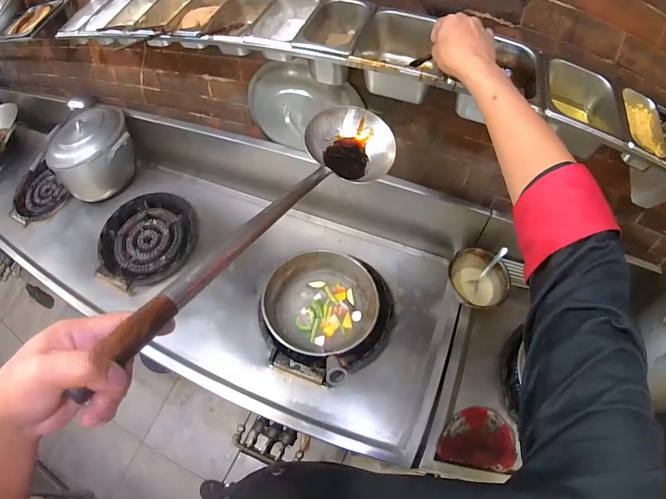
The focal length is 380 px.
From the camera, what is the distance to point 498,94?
0.371 m

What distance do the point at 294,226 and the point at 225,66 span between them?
1.619ft

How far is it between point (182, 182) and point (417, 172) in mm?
779

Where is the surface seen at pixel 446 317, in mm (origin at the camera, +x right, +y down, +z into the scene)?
(297, 181, 961)

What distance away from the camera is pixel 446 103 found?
2.604 feet

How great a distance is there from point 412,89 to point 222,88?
61.8cm

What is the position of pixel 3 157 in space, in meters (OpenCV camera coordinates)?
(-1.540, -0.393, 1.239)

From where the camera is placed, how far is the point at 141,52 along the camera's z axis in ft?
3.090

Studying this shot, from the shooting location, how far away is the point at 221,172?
122.1 cm

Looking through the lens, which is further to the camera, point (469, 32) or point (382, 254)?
point (382, 254)

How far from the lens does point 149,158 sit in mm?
1282

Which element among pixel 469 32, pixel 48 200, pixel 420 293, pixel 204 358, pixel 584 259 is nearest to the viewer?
pixel 584 259

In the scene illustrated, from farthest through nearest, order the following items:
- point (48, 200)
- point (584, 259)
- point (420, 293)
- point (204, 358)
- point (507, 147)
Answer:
point (48, 200), point (420, 293), point (204, 358), point (507, 147), point (584, 259)

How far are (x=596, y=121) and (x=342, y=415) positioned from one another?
2.702 feet

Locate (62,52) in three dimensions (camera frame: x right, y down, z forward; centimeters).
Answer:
(-105.9, -75.3, 106.3)

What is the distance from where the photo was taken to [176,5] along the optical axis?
681 mm

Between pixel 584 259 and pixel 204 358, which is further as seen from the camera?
pixel 204 358

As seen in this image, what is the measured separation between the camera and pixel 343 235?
1.096 meters

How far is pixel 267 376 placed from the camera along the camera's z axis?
0.867 m

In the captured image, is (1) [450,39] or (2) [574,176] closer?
(2) [574,176]

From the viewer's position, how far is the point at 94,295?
0.925 metres

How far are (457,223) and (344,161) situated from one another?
598mm

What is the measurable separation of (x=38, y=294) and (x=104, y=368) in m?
1.432
